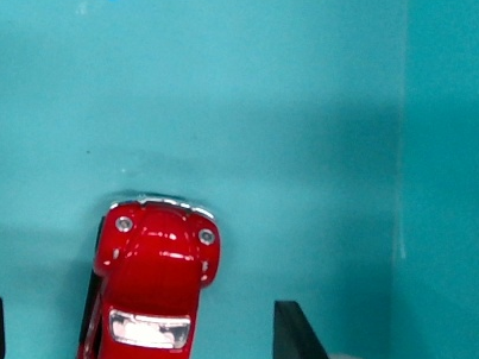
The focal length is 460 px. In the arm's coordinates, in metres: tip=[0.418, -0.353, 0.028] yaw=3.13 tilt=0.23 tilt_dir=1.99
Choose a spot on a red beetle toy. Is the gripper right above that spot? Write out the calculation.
Red beetle toy: at (144, 331)
Going straight down, the gripper lands at: (142, 310)
Gap right in the image ~ 0.000 m
Gap up in the image ~ -0.006 m
Image right, in the arm's axes = (cos(yaw), sin(yaw)) = (cos(3.13), sin(3.13)) = (-1.000, 0.012)
Image up, in the arm's axes = (-sin(yaw), cos(yaw)) = (-0.012, -1.000)
Move = gap right * image right + gap up * image up = 0.000 * (-1.000, 0.012) + (-0.006) * (-0.012, -1.000) = (0.000, 0.006) m
New position = tip + move = (0.418, -0.353) + (0.000, 0.006) = (0.418, -0.347) m
Length of the move = sqrt(0.000**2 + 0.006**2) = 0.006 m
Lined up (within 0.02 m)? 0.006 < 0.02, so yes
